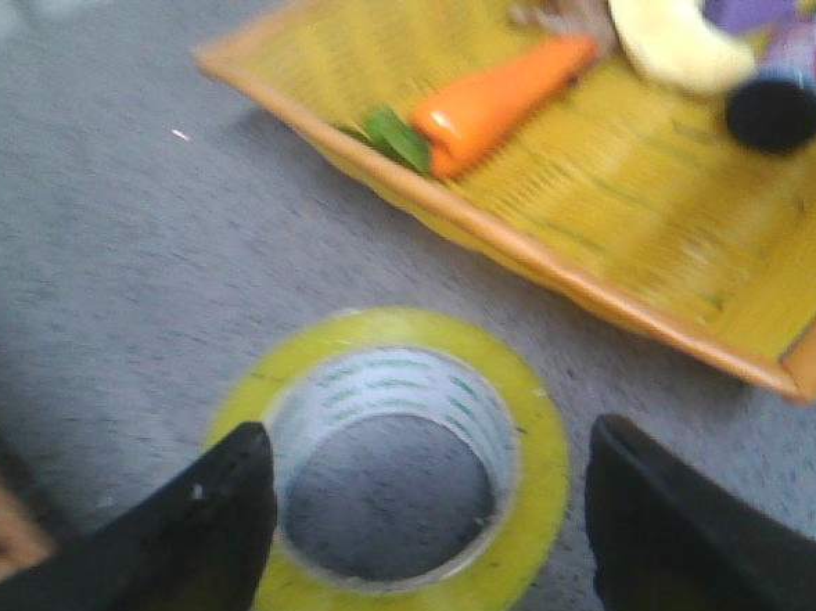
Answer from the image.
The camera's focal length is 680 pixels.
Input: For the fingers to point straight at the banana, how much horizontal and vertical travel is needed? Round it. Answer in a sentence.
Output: Shift it 6 in to the right and 3 in up.
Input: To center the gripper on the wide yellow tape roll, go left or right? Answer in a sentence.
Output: It's left for the wide yellow tape roll.
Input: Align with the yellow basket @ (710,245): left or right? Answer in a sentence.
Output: I'm going with right.
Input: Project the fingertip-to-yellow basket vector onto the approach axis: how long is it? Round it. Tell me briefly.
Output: About 8 in.
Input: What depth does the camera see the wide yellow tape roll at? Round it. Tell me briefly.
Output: Somewhere near 10 in.
